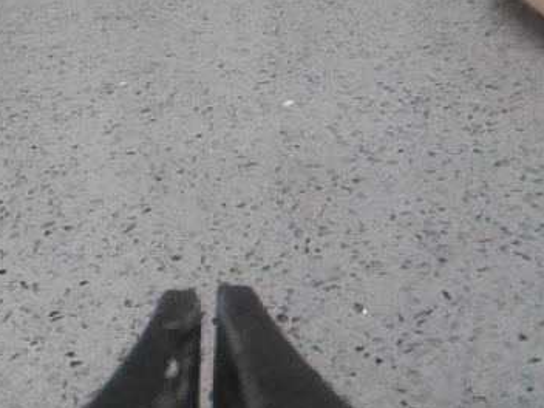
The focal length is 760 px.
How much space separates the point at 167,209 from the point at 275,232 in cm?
3.2

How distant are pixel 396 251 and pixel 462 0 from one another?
0.150 metres

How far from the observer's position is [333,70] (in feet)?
0.880

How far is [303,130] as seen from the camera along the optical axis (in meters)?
0.239

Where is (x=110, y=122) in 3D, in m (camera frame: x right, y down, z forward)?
(-0.054, -0.027, 0.250)

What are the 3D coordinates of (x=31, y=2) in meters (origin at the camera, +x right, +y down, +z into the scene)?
(-0.110, -0.093, 0.338)

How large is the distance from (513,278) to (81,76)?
169mm

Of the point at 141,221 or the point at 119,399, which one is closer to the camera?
the point at 119,399

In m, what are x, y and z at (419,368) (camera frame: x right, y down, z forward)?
(0.031, 0.034, 0.166)

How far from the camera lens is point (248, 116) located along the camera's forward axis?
0.811 feet

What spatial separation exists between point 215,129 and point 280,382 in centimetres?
16.5

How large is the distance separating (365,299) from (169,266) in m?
0.049

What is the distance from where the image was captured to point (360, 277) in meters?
0.188

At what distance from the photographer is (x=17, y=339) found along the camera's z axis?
176 mm

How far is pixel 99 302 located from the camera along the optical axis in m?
0.184

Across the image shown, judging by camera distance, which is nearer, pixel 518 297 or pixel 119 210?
pixel 518 297

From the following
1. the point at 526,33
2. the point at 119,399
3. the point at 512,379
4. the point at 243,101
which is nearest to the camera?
the point at 119,399

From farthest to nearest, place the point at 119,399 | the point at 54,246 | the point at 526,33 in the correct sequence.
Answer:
the point at 526,33 > the point at 54,246 > the point at 119,399

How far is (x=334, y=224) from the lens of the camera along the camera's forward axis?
0.665 feet

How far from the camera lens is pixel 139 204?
214 millimetres

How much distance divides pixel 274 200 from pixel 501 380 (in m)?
0.077

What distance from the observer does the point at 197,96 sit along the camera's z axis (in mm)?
260

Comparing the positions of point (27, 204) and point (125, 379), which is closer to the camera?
point (125, 379)
